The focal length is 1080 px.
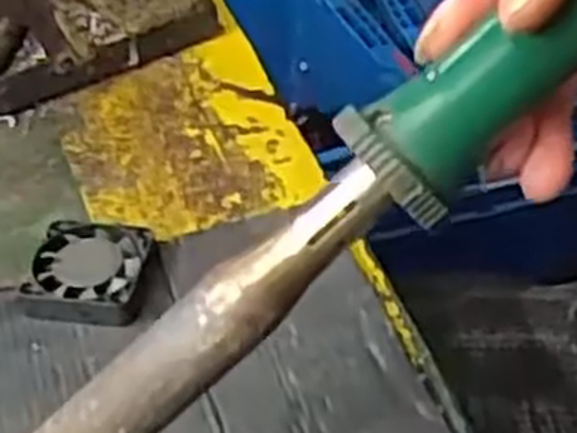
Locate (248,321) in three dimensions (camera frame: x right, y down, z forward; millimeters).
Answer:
(-9, 24, 245)

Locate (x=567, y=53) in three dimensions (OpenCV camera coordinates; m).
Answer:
(0.058, -0.034, 0.233)

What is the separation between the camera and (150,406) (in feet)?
0.814

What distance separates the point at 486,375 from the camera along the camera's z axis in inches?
16.32

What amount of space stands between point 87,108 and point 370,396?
192 mm

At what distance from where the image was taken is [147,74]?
47.1 centimetres

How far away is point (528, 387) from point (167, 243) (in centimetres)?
14.5

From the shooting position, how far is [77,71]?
1.511 ft

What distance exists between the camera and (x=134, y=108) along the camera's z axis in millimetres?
454

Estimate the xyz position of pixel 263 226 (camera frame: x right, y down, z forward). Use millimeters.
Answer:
(-9, 4, 398)

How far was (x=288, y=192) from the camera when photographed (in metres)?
0.413

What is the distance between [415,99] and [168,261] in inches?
6.96

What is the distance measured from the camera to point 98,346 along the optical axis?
356mm

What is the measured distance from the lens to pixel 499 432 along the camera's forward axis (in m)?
0.405

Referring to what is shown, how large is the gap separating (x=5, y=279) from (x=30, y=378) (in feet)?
0.155

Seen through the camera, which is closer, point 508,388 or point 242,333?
point 242,333

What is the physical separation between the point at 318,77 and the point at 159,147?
3.096 ft

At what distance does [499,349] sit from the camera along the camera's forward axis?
0.422 metres

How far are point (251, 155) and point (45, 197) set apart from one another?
8.3 cm
